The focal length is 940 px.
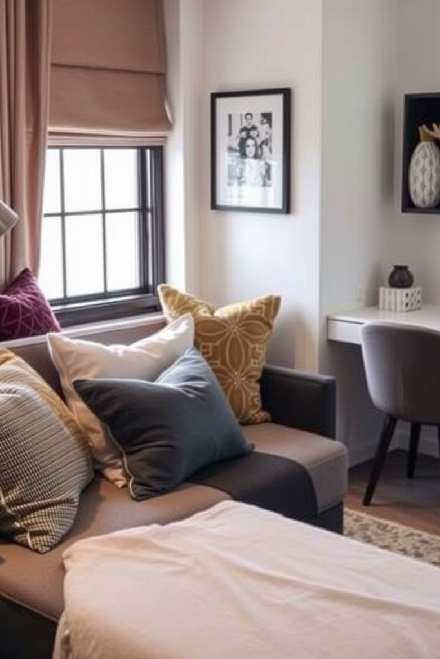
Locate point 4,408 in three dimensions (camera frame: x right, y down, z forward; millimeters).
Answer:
(-555, 204, 2411)

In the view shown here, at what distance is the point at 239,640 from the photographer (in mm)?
1828

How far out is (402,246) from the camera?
4.33m

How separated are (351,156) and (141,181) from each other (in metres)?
0.97

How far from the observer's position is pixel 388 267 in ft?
14.2

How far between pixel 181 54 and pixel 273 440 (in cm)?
188

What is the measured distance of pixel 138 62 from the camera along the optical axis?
402 centimetres

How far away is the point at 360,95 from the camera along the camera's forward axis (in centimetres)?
399

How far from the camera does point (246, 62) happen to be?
13.2ft

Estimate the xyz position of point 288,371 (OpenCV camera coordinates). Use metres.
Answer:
(0.25, 0.15, 3.38)

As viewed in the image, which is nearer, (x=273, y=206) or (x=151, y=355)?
(x=151, y=355)

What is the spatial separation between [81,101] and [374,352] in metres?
1.57

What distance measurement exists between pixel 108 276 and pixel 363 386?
126 cm

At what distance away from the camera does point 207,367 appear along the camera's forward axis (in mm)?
3037

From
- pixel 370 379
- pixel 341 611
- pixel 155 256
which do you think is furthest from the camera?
pixel 155 256

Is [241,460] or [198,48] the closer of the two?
[241,460]

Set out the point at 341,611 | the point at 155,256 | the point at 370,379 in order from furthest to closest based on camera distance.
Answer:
the point at 155,256
the point at 370,379
the point at 341,611

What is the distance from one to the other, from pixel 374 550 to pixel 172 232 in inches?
92.0

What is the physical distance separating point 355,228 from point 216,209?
24.9 inches

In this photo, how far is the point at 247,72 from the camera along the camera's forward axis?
402cm

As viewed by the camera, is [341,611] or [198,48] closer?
[341,611]

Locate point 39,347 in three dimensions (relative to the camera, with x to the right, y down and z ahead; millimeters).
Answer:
(-584, 58, 3024)

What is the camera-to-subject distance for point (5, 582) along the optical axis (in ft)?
7.21
